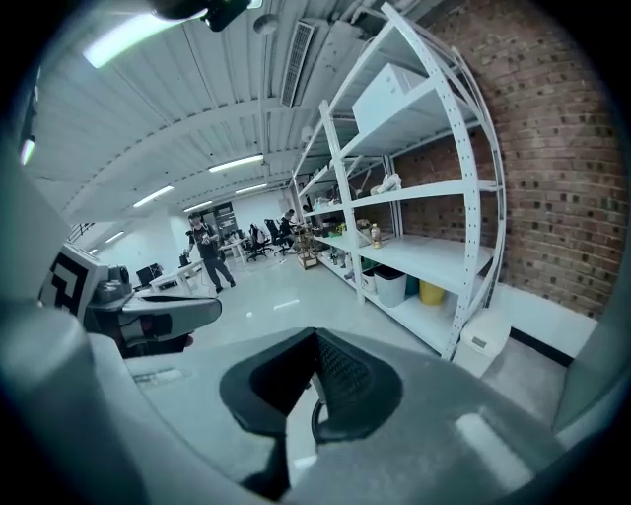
- Can you tell how far the spot at pixel (264,262) is from the camera (meters)? Digits only.
= 3.85
- Looking at this photo, is the spot at pixel (369,251) or the spot at pixel (289,229) farther from where the picture was taken?
= spot at pixel (289,229)
- Depth of the spot at pixel (296,175) from the viewer (meters)? Digits only.
= 2.59
- What's the depth to the spot at pixel (253,264) (meters)? Digits only.
= 3.92
- What's the z-distance of the spot at pixel (301,260) from the camera (meters)? Digits only.
= 2.96
- How far is the spot at pixel (313,119) from me, looking through this camera (meters)? Digits only.
= 2.26
- Quick check: how far is the spot at pixel (264,262) from the spot at pixel (301,260) (meters)? Digits only.
= 1.41
- What is the true 3D distance from the spot at pixel (289,229) to the spot at pixel (369,251) (meters)? Digits only.
= 3.31
